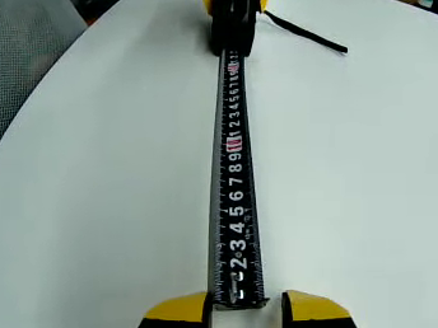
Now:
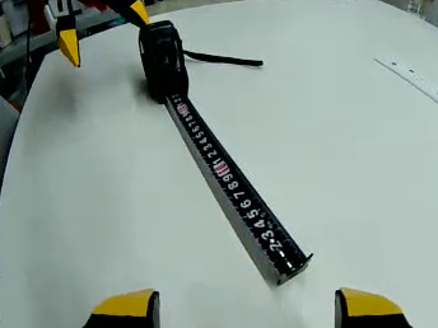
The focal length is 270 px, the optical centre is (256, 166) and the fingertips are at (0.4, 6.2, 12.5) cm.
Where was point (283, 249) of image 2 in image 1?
[245, 272]
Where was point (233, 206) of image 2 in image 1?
[220, 192]
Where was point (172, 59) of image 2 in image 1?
[239, 9]
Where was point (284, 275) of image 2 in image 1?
[227, 302]
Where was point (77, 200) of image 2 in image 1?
[87, 125]
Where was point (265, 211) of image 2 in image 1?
[251, 215]
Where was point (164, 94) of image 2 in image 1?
[223, 47]
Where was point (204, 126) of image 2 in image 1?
[242, 91]
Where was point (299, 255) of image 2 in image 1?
[257, 289]
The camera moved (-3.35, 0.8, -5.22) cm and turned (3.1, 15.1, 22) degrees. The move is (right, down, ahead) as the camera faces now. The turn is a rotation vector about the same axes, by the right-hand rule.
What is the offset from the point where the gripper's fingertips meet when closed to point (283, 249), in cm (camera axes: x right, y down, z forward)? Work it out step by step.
Same point in image 1: (245, 272)
Lens distortion: small
Without the rotation = (245, 272) rotated by (-3.1, -15.1, -22) degrees = (219, 302)
Parallax in x = 219 − 283 = -64 px
Pixels from centre = 219 − 256 = -37 px
Depth = (focal length × move right − pixels from centre × move ahead) / parallax = (270 × (-3.35) − (-37) × (-5.22)) / (-64) = (-904.5 − 193.14) / (-64) = -1097.64 / (-64) = 17.2 cm
Right of the camera ≈ 1.7 cm
Down from the camera ≈ 5.5 cm
From the fingertips = (right, down, depth) − fingertips = (1.7, 5.5, 17.2) − (0.4, 6.2, 12.5) = (1.3, -0.7, 4.7) cm
If I closed now, would that point be between the fingertips? no
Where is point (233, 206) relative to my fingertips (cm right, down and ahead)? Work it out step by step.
Same point in image 1: (220, 192)
Lens distortion: small
Without the rotation = (220, 192) rotated by (-3.1, -15.1, -22) degrees = (161, 236)
Parallax in x = 161 − 233 = -72 px
Pixels from centre = 161 − 256 = -95 px
Depth = (focal length × move right − pixels from centre × move ahead) / parallax = (270 × (-3.35) − (-95) × (-5.22)) / (-72) = (-904.5 − 495.9) / (-72) = -1400.4 / (-72) = 19.5 cm
Right of the camera = (x − centre x) × depth / focal length = (233 − 256) × 19.5 / 270 = -1.7 cm
Down from the camera = (y − centre y) × depth / focal length = (206 − 166) × 19.5 / 270 = 2.9 cm
From the fingertips = (right, down, depth) − fingertips = (-1.7, 2.9, 19.5) − (0.4, 6.2, 12.5) = (-2.1, -3.3, 7.0) cm
If I closed now, would that point be between the fingertips? no
